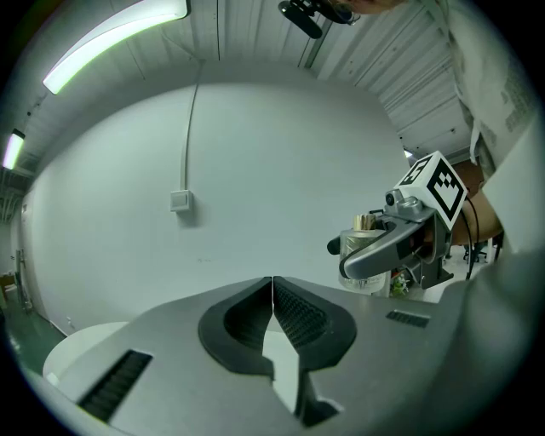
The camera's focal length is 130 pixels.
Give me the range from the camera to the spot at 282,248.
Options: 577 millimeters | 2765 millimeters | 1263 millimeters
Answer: 577 millimeters
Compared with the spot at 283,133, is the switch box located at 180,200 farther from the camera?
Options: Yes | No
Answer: No
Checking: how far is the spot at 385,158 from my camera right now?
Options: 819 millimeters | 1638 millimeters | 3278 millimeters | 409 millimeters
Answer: 819 millimeters
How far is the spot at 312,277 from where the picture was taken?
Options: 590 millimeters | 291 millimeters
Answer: 590 millimeters
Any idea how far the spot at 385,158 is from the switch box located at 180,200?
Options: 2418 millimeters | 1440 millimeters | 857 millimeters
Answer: 1440 millimeters
